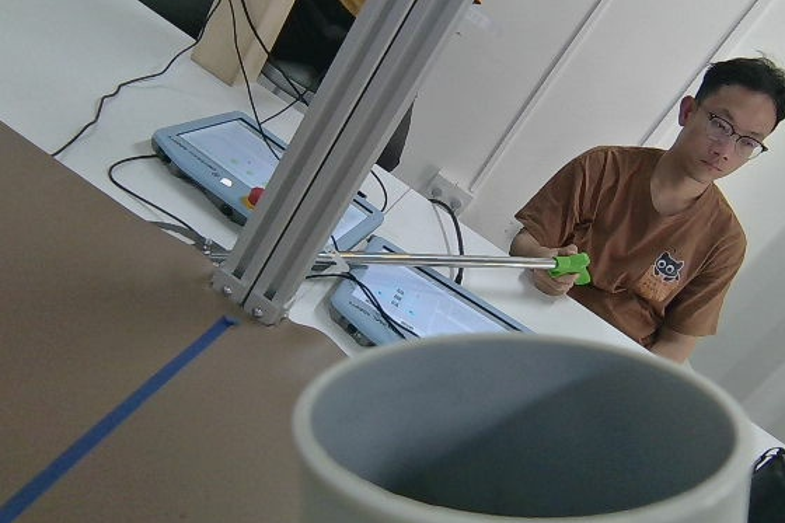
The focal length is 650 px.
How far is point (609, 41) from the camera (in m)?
2.265
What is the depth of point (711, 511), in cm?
10.4
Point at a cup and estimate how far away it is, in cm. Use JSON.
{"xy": [522, 446], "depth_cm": 15.8}
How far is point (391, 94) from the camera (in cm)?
47.8
